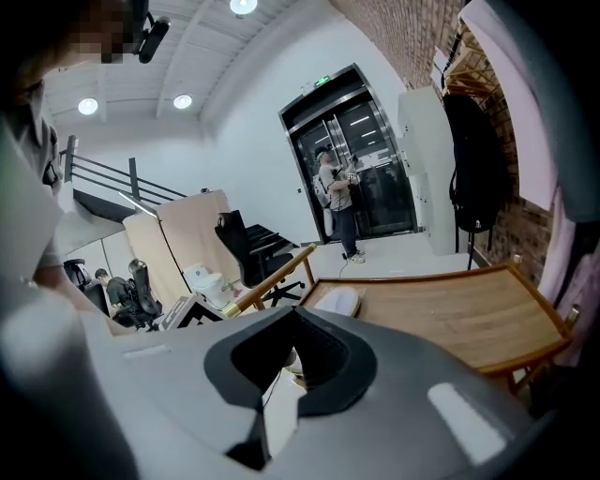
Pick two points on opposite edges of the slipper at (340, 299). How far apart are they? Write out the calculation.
Real size ~ 9.8 cm
Edge pixels: (324, 295), (360, 304)
Size in the image = sqrt((360 - 324)**2 + (304 - 295)**2) = 37 px
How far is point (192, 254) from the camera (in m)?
2.11
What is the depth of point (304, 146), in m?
2.82
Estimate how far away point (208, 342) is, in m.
0.05
